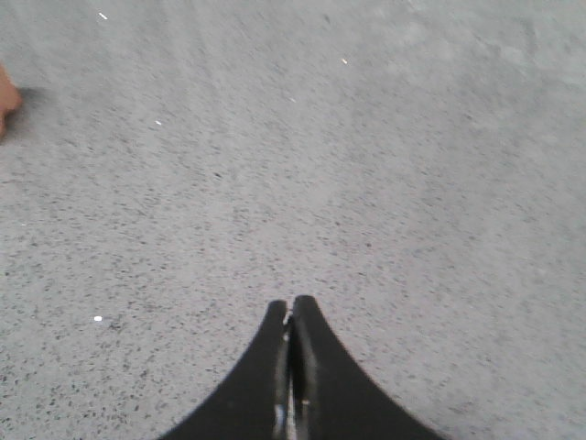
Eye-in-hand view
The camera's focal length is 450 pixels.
how far away is pixel (379, 110) from the camera in this shot
In millimetres, please. 411 mm
How much extra depth does pixel (165, 232) have over pixel (98, 364)? In millimetres, please. 60 mm
From this vantage point, how far off is pixel (40, 154)? In millimetres, please. 357 mm
